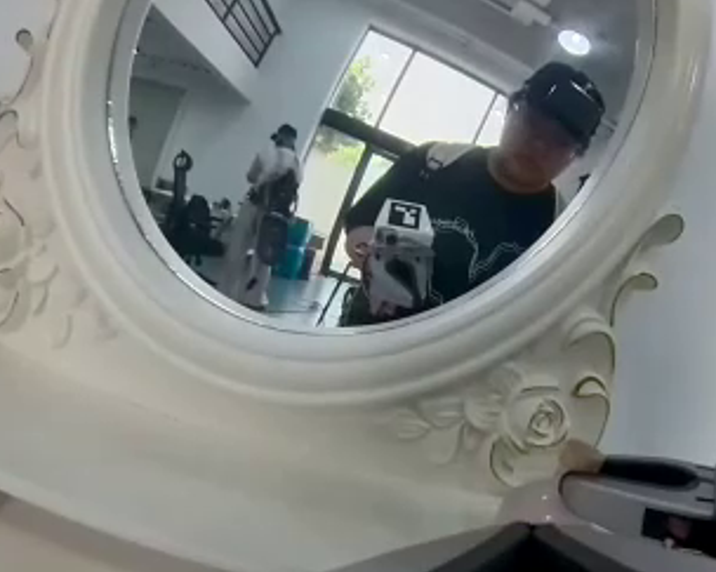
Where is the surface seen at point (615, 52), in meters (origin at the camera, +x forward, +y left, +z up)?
(0.243, -0.202, 0.226)

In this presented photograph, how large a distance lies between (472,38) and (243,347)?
30.4cm

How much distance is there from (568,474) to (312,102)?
0.337 meters

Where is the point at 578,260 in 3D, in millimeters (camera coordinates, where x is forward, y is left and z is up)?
(242, -166, 26)

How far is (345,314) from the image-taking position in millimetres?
295

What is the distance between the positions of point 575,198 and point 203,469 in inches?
14.35

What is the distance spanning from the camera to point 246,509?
25.0cm

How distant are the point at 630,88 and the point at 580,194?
0.389 ft

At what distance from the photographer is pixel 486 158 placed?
27.5cm

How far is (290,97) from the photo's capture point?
0.295 m

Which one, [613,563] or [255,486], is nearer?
[613,563]

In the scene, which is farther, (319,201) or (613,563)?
(319,201)

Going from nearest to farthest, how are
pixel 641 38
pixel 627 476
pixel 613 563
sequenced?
1. pixel 613 563
2. pixel 627 476
3. pixel 641 38

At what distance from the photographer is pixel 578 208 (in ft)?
0.817

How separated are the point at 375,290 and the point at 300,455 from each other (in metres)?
0.151

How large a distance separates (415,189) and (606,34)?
229 millimetres

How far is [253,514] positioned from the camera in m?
0.248

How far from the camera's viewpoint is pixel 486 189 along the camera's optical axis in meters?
0.273

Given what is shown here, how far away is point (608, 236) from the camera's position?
9.33 inches

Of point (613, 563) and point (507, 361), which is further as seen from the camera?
point (507, 361)

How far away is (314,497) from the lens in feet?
0.894

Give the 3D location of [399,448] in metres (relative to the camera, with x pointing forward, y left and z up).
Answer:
(0.288, -0.028, -0.137)

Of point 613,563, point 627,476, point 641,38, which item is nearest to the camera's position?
point 613,563
